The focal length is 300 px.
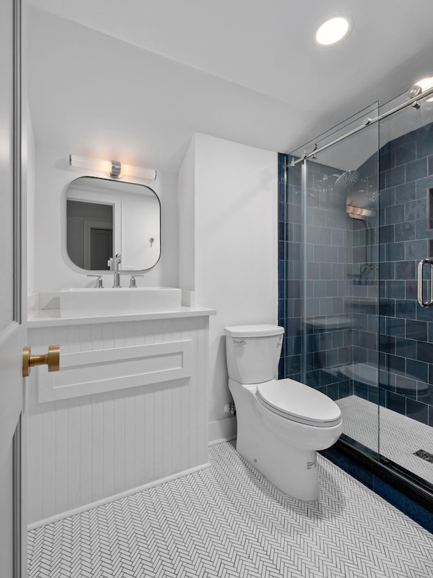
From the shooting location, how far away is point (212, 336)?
2.06 m

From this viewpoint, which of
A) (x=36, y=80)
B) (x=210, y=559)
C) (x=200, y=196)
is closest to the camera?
(x=210, y=559)

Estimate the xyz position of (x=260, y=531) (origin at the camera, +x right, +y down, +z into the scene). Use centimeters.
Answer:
(21, 112, 138)

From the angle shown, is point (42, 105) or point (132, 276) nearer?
point (42, 105)

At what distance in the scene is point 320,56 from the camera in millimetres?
1498

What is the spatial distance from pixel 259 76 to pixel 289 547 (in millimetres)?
2303

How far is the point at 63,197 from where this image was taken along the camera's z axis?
194 cm

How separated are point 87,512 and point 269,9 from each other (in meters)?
2.47

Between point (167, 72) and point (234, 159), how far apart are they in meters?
0.70

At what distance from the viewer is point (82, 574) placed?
119cm

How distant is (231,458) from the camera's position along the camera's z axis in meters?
1.94

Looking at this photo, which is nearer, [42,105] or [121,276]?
[42,105]

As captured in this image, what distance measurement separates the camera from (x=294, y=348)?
89.1 inches

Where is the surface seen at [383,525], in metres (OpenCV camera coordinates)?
(0.79, 1.11, 1.40)

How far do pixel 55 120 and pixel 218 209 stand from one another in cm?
109

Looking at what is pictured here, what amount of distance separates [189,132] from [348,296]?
1.48 metres

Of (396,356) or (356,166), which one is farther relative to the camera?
(396,356)

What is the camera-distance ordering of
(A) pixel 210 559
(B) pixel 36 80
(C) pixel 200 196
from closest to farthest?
(A) pixel 210 559
(B) pixel 36 80
(C) pixel 200 196

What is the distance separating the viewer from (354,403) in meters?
1.81

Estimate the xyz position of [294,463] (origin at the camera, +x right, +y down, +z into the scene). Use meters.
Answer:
(0.41, 0.92, 1.58)

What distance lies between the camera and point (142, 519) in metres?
1.46

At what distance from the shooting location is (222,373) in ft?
6.93

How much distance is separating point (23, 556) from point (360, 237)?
1890 mm
